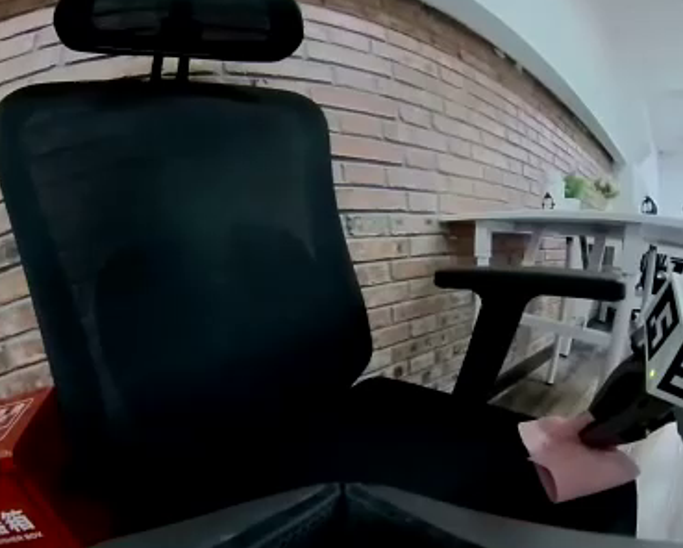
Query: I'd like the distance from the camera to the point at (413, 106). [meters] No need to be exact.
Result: 0.77
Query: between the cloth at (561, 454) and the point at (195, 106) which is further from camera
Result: point at (195, 106)
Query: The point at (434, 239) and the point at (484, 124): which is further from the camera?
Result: point at (484, 124)
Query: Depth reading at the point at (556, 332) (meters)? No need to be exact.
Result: 0.56
